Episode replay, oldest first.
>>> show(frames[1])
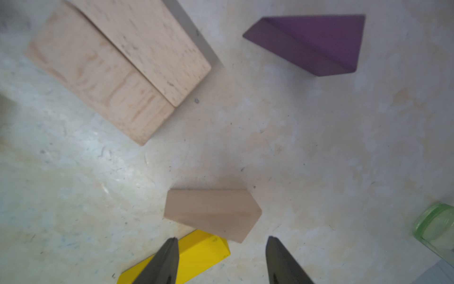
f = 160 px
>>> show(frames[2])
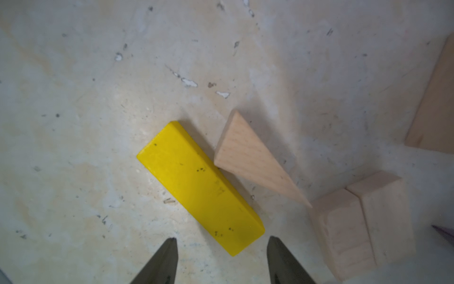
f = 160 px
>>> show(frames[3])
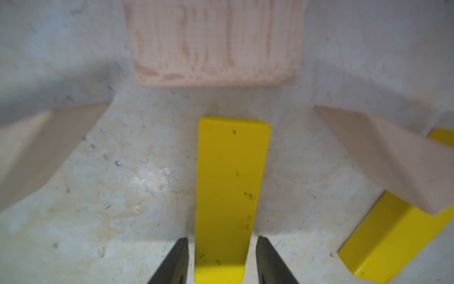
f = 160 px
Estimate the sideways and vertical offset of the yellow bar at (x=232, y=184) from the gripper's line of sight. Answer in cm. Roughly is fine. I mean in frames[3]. 0 cm right / 4 cm up.
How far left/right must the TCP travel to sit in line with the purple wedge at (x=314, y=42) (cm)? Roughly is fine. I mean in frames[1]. 5 cm right.
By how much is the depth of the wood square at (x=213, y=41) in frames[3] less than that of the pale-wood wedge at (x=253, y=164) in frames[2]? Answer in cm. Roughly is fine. 3 cm.
